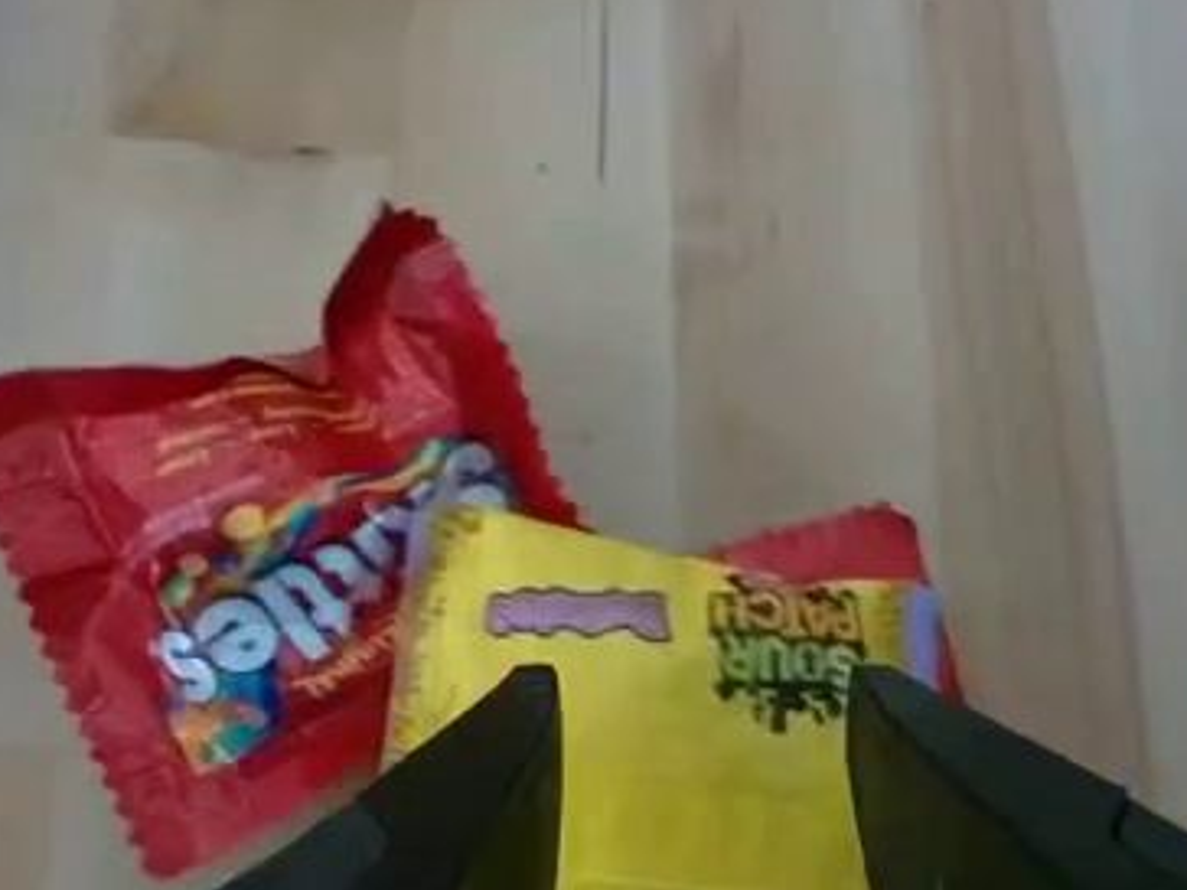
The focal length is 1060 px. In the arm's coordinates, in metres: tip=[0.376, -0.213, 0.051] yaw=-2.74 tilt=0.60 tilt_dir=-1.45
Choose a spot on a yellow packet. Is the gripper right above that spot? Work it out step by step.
Yellow packet: at (670, 666)
Spot straight below the gripper: (659, 719)
Gap right in the image: about 0.001 m
Gap up in the image: about 0.006 m
Image right, in the arm's axes = (cos(yaw), sin(yaw)) = (cos(-2.74), sin(-2.74)) = (-0.920, -0.391)
Image up, in the arm's axes = (-sin(yaw), cos(yaw)) = (0.391, -0.920)
Move = gap right * image right + gap up * image up = 0.001 * (-0.920, -0.391) + 0.006 * (0.391, -0.920) = (0.001, -0.006) m
Goal = tip + move = (0.376, -0.213) + (0.001, -0.006) = (0.377, -0.219) m
Length of the move = sqrt(0.001^2 + (-0.006)^2) = 0.006 m
Lined up (within 0.02 m)? 0.006 < 0.02, so yes
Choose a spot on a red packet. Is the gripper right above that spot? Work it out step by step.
Red packet: at (229, 585)
Spot straight below the gripper: (659, 719)
Gap right in the image: about -0.055 m
Gap up in the image: about 0.017 m
Image right, in the arm's axes = (cos(yaw), sin(yaw)) = (cos(-2.74), sin(-2.74)) = (-0.920, -0.391)
Image up, in the arm's axes = (-sin(yaw), cos(yaw)) = (0.391, -0.920)
Move = gap right * image right + gap up * image up = -0.055 * (-0.920, -0.391) + 0.017 * (0.391, -0.920) = (0.057, 0.006) m
Goal = tip + move = (0.376, -0.213) + (0.057, 0.006) = (0.433, -0.207) m
Length of the move = sqrt(0.057^2 + 0.006^2) = 0.057 m
Lined up (within 0.02 m)? 0.057 >= 0.02, so no
